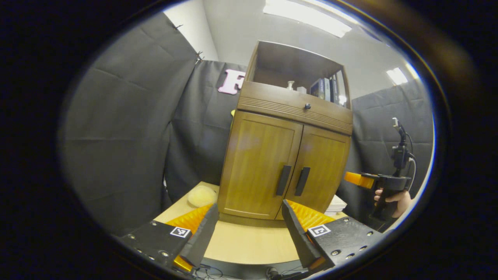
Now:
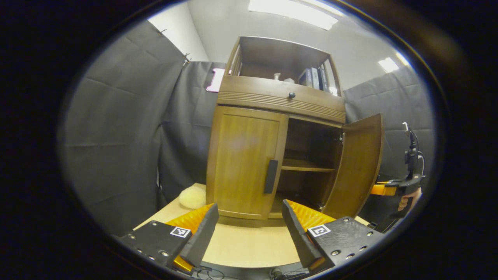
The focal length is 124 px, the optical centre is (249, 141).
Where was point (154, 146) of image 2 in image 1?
[165, 140]
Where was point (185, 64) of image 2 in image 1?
[198, 62]
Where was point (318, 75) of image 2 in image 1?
[330, 86]
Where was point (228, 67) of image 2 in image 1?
[248, 74]
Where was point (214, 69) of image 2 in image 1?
[227, 70]
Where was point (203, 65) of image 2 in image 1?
[216, 65]
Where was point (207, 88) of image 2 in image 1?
[219, 89]
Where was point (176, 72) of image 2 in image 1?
[189, 70]
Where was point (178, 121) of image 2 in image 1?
[190, 118]
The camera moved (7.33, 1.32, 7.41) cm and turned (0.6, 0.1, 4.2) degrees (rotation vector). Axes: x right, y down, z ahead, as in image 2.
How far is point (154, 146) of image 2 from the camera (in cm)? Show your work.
Match in image 1: (165, 140)
Lens distortion: too large to triangulate
Depth ≈ 81.2 cm
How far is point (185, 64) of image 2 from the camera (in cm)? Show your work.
Match in image 1: (198, 62)
Lens distortion: too large to triangulate
Depth ≈ 96.1 cm
